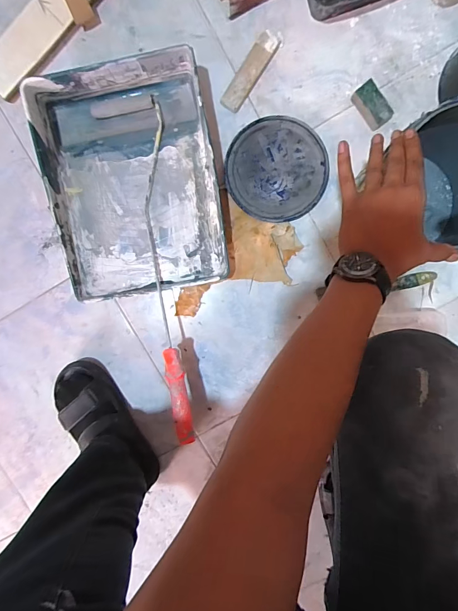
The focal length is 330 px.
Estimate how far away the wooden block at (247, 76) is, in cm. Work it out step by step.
Endpoints: (277, 34), (228, 110)
Real span ≈ 15.6 cm
Span in pixels = √((277 − 228)² + (110 − 34)²) = 90 px
Distance from the camera = focal length × real span / span in pixels = 330 × 15.6 / 90 = 57.2 cm
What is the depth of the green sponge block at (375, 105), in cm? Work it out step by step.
Endpoints: (359, 87), (385, 124)
Real span ≈ 7.7 cm
Span in pixels = √((385 − 359)² + (124 − 87)²) = 45 px
Distance from the camera = focal length × real span / span in pixels = 330 × 7.7 / 45 = 56.5 cm
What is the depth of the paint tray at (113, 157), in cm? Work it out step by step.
Endpoints: (105, 62), (153, 291)
Real span ≈ 40.4 cm
Span in pixels = √((153 − 105)² + (291 − 62)²) = 234 px
Distance from the camera = focal length × real span / span in pixels = 330 × 40.4 / 234 = 57.0 cm
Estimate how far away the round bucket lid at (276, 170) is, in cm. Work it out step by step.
Endpoints: (276, 116), (276, 223)
Real span ≈ 18.9 cm
Span in pixels = 223 − 116 = 107 px
Distance from the camera = focal length × real span / span in pixels = 330 × 18.9 / 107 = 58.3 cm
